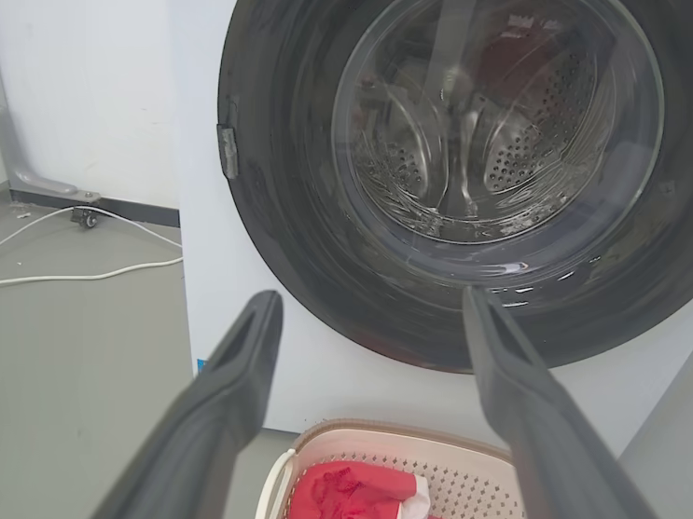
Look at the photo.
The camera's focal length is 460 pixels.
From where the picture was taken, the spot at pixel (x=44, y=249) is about 1.079 m away.
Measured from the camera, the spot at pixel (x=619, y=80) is 0.385 m away.
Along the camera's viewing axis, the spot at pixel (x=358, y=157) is 0.477 m out.
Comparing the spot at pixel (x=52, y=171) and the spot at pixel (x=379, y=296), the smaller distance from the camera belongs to the spot at pixel (x=379, y=296).
